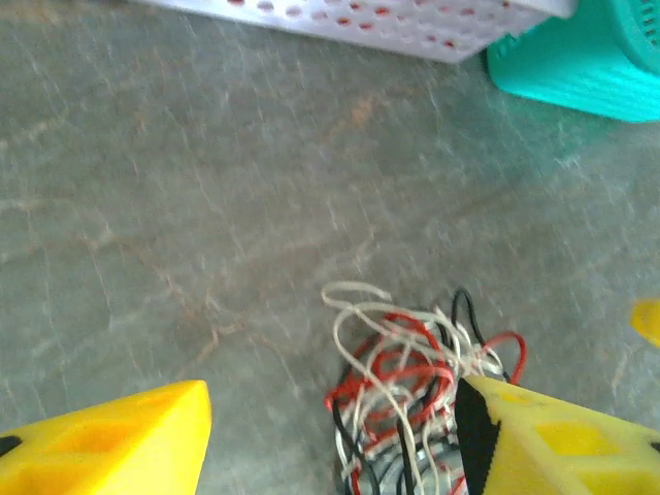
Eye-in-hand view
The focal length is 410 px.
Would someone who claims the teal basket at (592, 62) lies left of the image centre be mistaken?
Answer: yes
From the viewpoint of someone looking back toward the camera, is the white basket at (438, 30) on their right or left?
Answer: left
